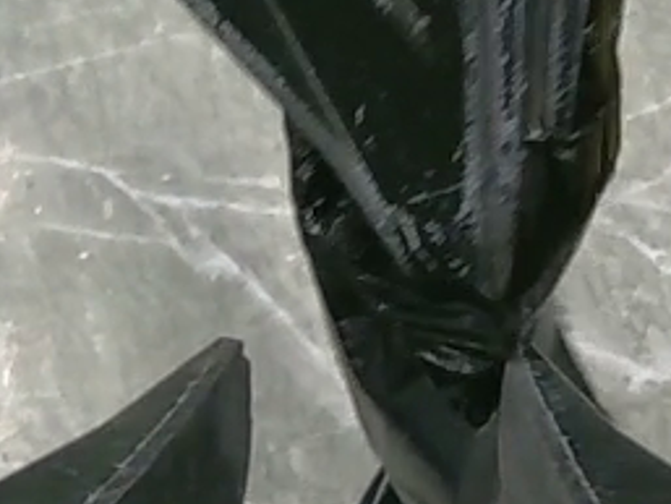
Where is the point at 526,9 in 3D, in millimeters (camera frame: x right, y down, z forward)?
(22, -28, 119)

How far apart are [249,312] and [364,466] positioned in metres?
0.083

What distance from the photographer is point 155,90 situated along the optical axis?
48.1cm

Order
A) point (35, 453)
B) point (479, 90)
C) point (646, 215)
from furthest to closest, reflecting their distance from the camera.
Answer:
point (646, 215) → point (35, 453) → point (479, 90)

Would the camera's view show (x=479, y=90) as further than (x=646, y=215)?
No

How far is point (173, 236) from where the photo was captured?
18.24 inches

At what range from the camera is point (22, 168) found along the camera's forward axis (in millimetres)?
470

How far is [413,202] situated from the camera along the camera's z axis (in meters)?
0.132

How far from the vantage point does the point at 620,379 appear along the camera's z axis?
45.0 centimetres

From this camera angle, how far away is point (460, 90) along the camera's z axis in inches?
4.73

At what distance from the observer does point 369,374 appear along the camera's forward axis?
0.155m

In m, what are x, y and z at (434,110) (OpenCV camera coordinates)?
(0.012, -0.017, 0.124)

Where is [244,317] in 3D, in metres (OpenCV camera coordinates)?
(-0.039, 0.028, 0.455)

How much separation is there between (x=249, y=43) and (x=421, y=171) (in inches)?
1.18

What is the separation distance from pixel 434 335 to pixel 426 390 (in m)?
0.013

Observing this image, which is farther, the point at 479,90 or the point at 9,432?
the point at 9,432

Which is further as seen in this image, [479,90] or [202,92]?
[202,92]

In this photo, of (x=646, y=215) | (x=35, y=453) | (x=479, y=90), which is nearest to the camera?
(x=479, y=90)

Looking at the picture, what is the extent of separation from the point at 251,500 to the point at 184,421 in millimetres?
334

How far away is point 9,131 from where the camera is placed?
0.474 meters

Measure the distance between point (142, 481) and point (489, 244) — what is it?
0.054 metres

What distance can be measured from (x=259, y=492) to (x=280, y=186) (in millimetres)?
135

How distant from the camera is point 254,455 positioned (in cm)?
43.9
